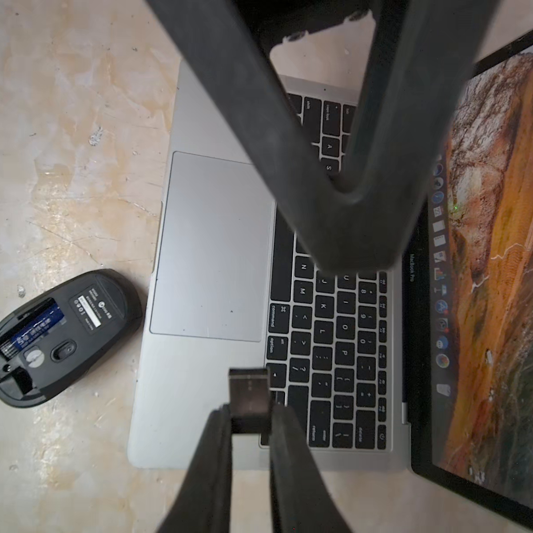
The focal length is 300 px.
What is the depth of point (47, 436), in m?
0.206
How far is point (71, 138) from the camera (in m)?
0.237
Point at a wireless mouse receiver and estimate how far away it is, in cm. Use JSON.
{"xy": [248, 385], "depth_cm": 8.7}
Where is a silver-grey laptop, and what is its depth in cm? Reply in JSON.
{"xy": [210, 240], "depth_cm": 23.6}
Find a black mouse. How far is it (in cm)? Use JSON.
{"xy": [64, 336], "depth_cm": 19.2}
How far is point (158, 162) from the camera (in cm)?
24.4
